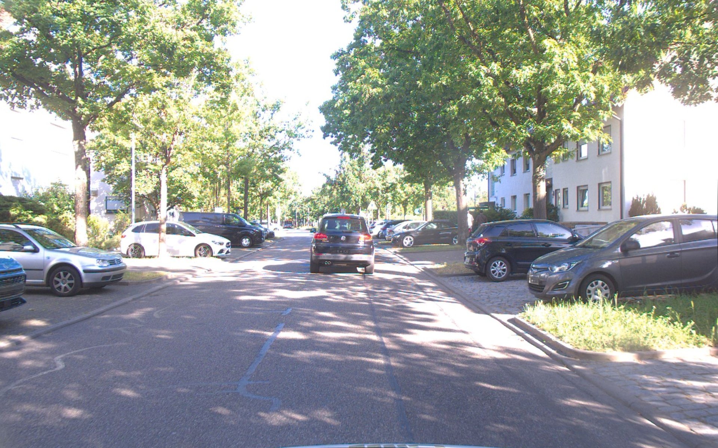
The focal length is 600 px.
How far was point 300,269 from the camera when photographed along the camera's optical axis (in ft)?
58.9

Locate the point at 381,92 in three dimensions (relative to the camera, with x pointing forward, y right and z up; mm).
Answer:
(21443, 586, 4349)

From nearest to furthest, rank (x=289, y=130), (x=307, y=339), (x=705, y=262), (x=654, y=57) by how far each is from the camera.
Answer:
(x=307, y=339)
(x=654, y=57)
(x=705, y=262)
(x=289, y=130)

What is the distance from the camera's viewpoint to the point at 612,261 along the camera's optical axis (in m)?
9.59

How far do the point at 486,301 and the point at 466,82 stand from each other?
402 inches

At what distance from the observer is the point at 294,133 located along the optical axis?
4444cm

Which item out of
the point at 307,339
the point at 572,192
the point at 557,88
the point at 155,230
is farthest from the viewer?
the point at 572,192

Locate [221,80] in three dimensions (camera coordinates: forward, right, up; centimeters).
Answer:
(1793, -426, 397)

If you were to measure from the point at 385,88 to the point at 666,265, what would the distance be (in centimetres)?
1383

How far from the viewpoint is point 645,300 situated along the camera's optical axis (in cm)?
978

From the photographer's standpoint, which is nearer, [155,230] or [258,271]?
[258,271]

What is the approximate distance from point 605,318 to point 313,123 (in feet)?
133

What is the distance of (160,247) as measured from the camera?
2246 centimetres

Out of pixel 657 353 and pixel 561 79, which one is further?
pixel 561 79

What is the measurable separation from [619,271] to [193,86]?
18.9 metres

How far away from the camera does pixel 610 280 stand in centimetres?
1004

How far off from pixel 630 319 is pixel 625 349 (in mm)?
1336

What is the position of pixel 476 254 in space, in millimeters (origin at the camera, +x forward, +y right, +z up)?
(15218, 2802, -809)

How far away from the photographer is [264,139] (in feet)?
130

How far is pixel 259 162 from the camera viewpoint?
44.6 meters

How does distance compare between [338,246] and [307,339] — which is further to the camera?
[338,246]

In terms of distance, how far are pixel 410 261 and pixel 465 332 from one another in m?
14.5

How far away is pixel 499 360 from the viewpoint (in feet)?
22.5
